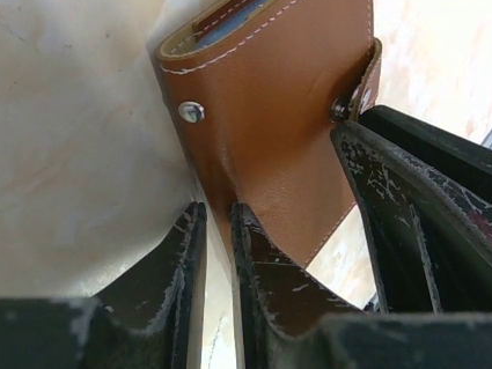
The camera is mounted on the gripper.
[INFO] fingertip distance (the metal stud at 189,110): 3.8 cm
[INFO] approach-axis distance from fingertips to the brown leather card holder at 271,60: 2.3 cm
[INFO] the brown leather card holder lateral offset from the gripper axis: Right by 1.5 cm
